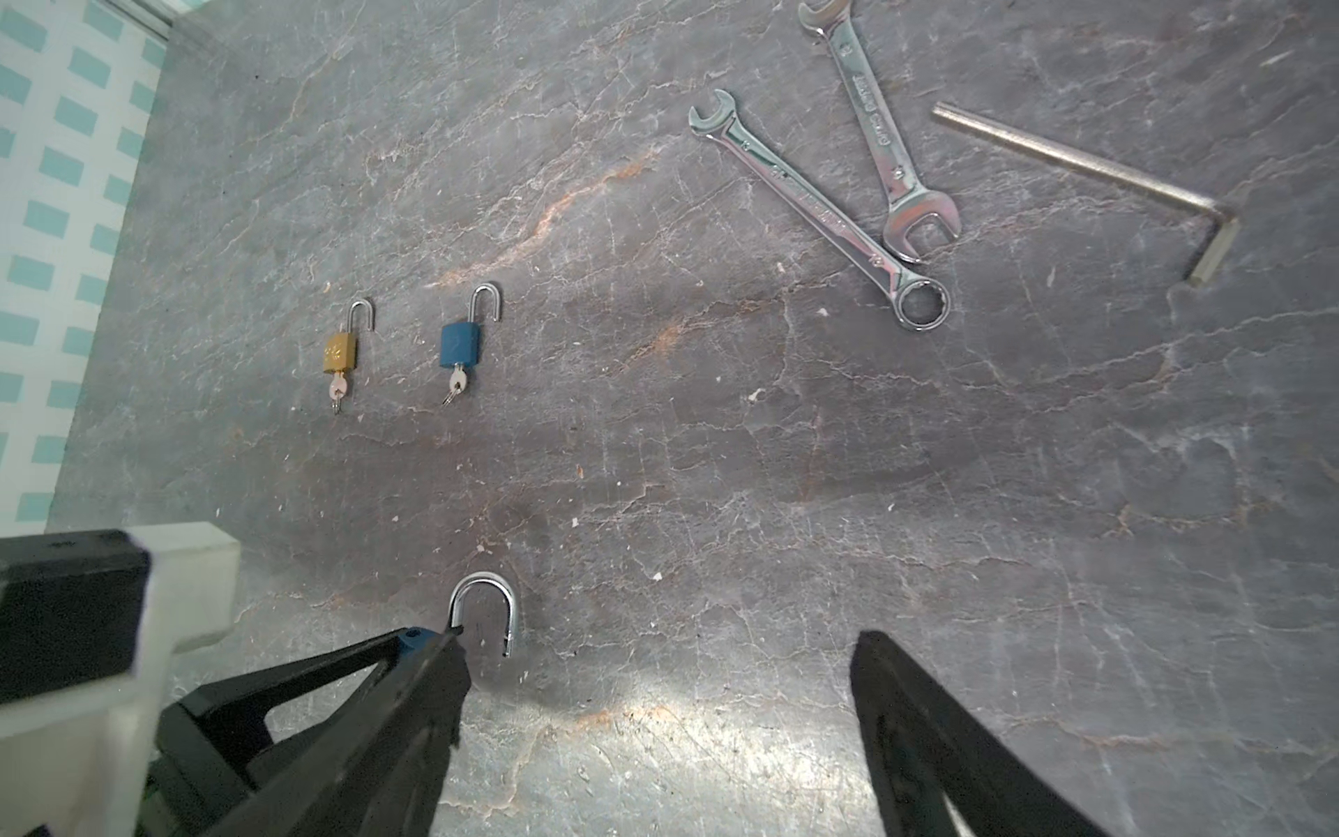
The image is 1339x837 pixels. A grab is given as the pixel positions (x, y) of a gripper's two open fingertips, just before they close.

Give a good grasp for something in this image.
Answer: [[435, 363], [492, 354]]

